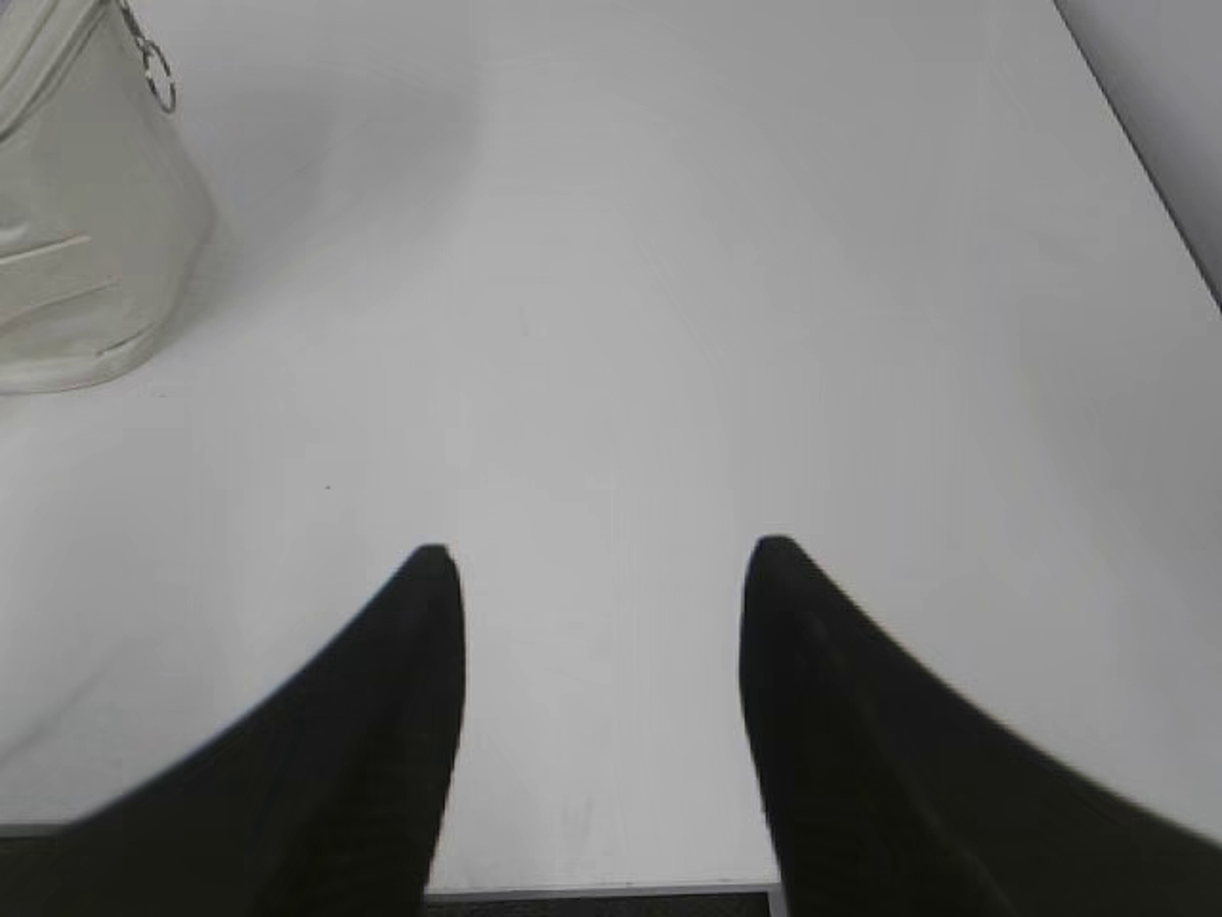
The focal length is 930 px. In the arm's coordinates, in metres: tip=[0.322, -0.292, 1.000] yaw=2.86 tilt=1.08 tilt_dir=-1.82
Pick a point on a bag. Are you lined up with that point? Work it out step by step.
Bag: at (104, 199)
Spot straight below the gripper: (633, 909)
Offset right in the picture ≈ -0.190 m
Offset up in the picture ≈ 0.232 m
Picture right, in the arm's axes = (cos(yaw), sin(yaw)) = (cos(2.86), sin(2.86)) = (-0.961, 0.278)
Picture up, in the arm's axes = (-sin(yaw), cos(yaw)) = (-0.278, -0.961)
Move = offset right · picture right + offset up · picture up = -0.190 · (-0.961, 0.278) + 0.232 · (-0.278, -0.961) = (0.118, -0.276) m
Target = tip + move = (0.322, -0.292) + (0.118, -0.276) = (0.440, -0.568) m
Length of the move = √(0.118² + (-0.276)²) = 0.300 m
Lined up (within 0.02 m)? 0.300 ≥ 0.02, so no
